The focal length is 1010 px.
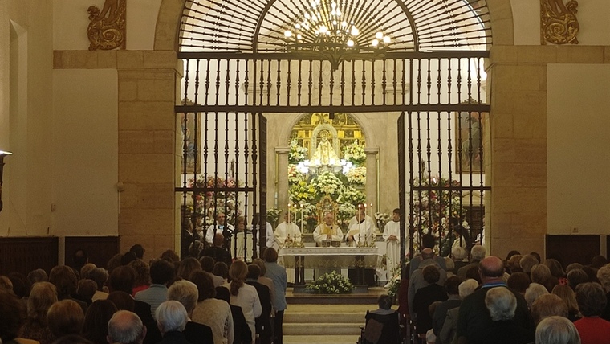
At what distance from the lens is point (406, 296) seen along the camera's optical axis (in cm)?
1105

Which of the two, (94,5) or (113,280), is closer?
(113,280)

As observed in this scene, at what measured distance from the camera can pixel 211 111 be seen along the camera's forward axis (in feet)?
47.7

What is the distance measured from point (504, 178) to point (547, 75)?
158 centimetres

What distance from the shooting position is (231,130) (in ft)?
73.0

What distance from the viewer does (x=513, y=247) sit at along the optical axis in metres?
14.2

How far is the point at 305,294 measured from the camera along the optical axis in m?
15.9

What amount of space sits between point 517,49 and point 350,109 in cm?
252

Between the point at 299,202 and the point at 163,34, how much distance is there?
7.06 meters

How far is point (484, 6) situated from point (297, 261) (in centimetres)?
523

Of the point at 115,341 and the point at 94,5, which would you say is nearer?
the point at 115,341

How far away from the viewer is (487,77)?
48.3 feet

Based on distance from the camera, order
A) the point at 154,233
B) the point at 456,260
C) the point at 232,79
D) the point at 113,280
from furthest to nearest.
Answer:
the point at 232,79
the point at 154,233
the point at 456,260
the point at 113,280

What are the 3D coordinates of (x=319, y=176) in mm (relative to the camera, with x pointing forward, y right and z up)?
(20845, 306, -91)

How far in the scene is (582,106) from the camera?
14.3m

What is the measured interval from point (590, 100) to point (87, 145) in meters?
7.16

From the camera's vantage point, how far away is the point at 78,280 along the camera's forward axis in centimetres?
778

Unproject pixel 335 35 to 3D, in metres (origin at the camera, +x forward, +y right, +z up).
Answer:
(14.51, 0.44, 1.95)

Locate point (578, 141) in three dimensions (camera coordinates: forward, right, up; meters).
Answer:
(14.27, 3.88, 0.44)

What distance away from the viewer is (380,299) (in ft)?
34.1

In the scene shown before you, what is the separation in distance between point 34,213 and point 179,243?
7.30 feet

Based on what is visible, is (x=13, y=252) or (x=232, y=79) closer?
(x=13, y=252)

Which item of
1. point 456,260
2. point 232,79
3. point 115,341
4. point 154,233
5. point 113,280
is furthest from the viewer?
point 232,79
